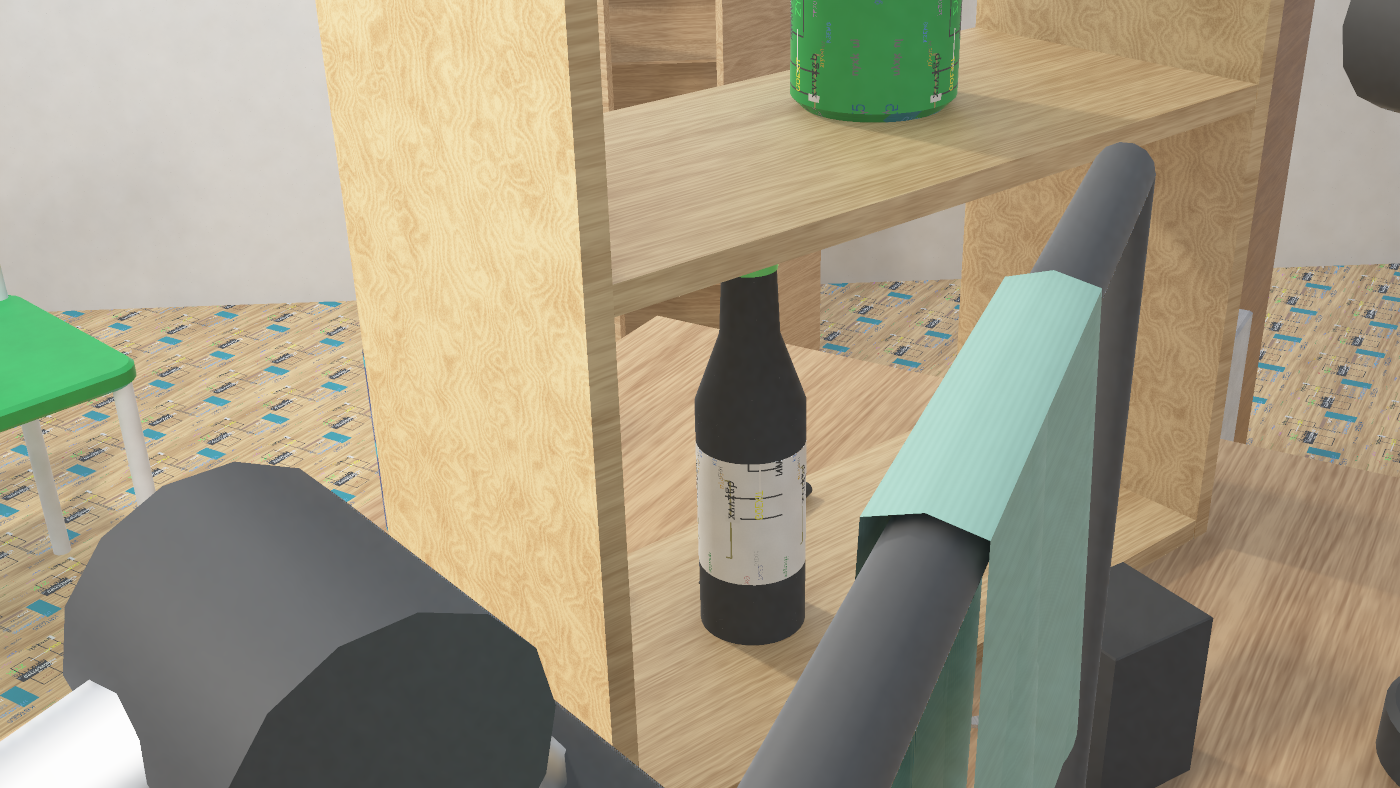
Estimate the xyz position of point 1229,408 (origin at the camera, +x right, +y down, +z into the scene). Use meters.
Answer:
(0.778, 0.021, 2.172)

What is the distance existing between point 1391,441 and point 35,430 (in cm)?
236.7

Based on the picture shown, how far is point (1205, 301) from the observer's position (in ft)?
2.877

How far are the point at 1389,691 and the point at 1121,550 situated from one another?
0.189 meters

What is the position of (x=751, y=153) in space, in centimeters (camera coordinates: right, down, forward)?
(2.5, -11.7, 71.7)

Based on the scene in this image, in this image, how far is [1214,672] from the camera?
813 mm

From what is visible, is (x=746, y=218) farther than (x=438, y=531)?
No

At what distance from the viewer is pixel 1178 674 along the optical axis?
70.3cm

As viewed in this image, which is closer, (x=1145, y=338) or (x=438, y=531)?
(x=438, y=531)

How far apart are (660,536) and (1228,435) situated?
1502 millimetres

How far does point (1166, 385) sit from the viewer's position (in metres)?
0.918

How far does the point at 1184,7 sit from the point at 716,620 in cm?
43.3

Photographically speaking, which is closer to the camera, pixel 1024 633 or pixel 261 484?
pixel 1024 633

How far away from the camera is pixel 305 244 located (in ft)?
11.140

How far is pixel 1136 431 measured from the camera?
0.947 metres

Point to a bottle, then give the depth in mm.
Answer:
(751, 471), 774 mm

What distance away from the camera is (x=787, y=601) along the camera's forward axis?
81.8 centimetres

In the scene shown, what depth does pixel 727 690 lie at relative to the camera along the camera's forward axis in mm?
788
